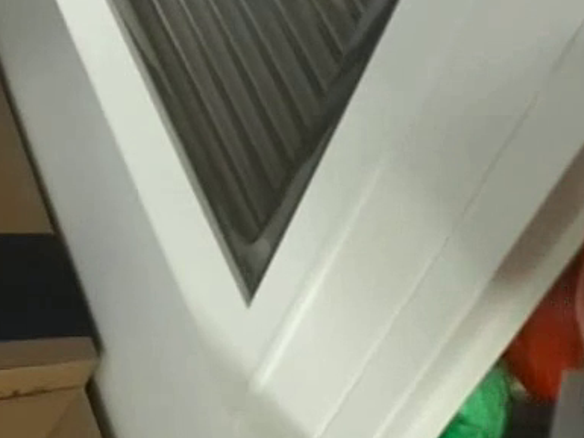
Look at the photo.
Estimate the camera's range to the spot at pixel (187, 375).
about 106.7 centimeters

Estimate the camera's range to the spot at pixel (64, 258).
about 128.0 centimeters

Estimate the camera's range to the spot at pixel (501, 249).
about 20.9 centimeters

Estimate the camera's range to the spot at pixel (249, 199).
about 29.8 centimeters

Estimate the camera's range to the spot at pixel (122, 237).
about 117.9 centimeters

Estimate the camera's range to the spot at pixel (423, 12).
about 22.7 centimeters

